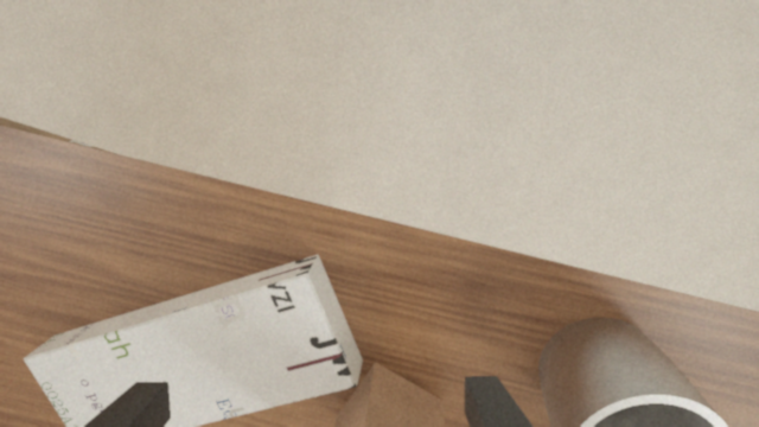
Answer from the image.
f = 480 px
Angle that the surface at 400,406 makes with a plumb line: 0 deg
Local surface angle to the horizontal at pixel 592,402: 90 deg
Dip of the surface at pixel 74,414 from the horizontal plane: 0 deg
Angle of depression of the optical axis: 71 deg
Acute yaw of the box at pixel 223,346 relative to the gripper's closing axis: 19 deg
